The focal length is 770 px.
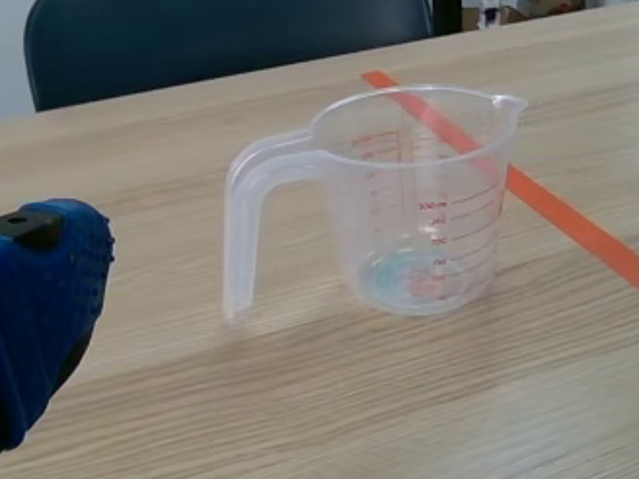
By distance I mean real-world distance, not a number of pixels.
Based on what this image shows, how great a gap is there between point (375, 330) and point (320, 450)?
7.8 centimetres

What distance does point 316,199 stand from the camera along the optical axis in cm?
48.0

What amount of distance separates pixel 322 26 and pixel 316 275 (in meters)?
0.52

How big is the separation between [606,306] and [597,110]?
25.5cm

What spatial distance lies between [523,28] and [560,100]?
20.1 centimetres

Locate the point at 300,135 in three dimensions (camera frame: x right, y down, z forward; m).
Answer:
(-0.008, -0.047, 0.350)

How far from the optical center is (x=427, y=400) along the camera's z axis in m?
0.31

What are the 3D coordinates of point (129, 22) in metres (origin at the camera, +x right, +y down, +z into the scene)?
(-0.197, -0.225, 0.803)

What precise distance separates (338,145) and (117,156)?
252mm

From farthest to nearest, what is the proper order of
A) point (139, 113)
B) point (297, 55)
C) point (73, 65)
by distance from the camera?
point (297, 55), point (73, 65), point (139, 113)

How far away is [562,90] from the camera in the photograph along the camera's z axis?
606 millimetres

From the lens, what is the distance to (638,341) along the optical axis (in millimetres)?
331

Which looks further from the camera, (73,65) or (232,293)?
(73,65)

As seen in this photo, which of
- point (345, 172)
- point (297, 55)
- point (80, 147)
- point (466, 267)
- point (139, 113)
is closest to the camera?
point (345, 172)

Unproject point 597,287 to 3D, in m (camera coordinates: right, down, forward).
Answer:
(0.136, 0.023, 0.369)

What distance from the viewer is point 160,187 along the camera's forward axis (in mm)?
515

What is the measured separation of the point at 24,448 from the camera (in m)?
0.31

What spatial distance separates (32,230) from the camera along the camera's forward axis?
0.10 m

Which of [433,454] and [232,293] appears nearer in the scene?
[433,454]

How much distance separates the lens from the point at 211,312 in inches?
15.03

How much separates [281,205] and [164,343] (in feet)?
0.47

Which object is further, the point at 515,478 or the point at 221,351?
the point at 221,351

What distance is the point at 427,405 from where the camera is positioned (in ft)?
1.02
